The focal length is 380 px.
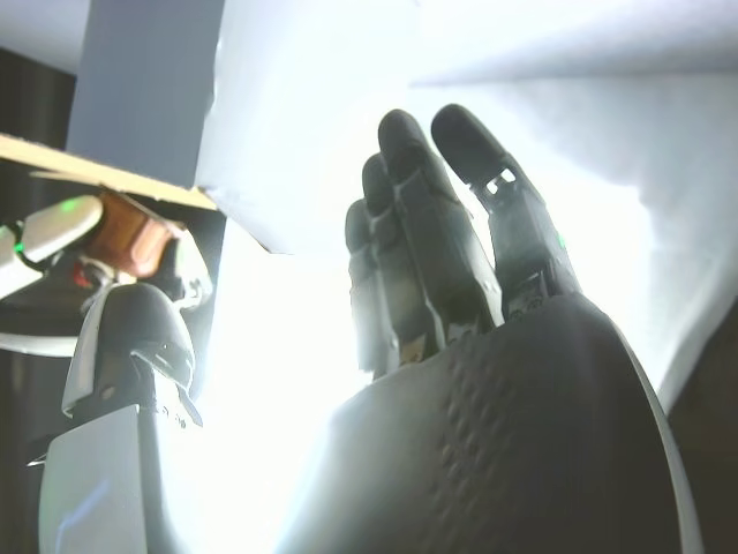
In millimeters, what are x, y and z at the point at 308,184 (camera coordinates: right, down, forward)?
(-52, -66, 227)

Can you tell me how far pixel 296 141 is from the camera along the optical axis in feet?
0.698

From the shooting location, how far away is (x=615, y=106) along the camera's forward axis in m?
0.303

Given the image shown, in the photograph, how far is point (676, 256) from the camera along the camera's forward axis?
266 millimetres

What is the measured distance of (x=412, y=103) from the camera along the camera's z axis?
41.4 centimetres

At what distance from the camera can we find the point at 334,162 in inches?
9.50

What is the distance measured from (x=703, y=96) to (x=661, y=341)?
184 millimetres

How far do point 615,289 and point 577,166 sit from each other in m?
0.106

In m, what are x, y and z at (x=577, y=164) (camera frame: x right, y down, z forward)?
(0.150, -0.107, 0.311)

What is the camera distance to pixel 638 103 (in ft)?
0.968

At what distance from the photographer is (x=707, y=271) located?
257mm

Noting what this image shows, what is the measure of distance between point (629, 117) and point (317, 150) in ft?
0.809

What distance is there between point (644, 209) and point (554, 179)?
72 millimetres

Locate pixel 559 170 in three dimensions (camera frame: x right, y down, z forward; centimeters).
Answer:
(13.8, -10.4, 31.8)

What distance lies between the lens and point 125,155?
0.214 meters

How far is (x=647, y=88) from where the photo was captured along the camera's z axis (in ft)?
0.964

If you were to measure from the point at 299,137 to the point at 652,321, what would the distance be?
0.265 metres

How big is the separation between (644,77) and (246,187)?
31.4cm
